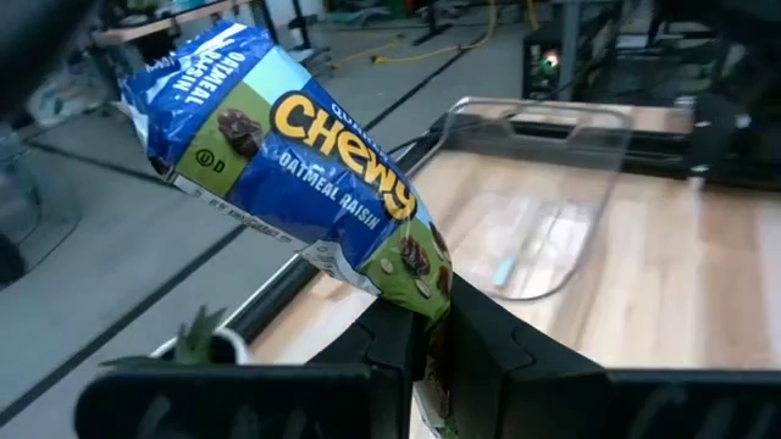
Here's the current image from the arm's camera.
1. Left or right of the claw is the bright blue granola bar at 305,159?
left
